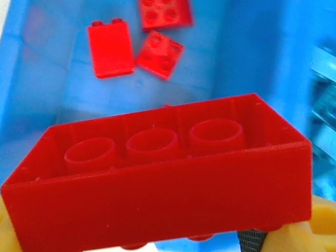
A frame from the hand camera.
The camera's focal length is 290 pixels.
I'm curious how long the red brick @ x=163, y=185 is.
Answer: 6 cm
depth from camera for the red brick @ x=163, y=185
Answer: 6 cm
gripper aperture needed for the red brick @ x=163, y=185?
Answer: 3 cm
